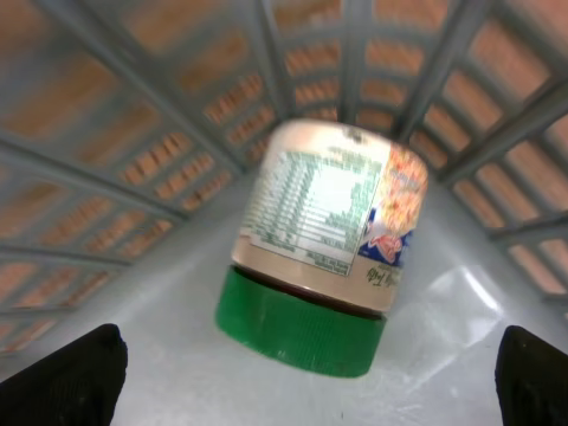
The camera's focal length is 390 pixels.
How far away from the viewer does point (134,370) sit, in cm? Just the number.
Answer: 21.0
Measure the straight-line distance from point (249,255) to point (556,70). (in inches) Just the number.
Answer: 4.1
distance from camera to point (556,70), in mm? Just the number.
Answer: 89
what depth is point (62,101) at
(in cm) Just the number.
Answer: 9.3
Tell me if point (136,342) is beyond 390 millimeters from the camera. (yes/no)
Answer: no
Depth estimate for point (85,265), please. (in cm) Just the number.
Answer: 16.6
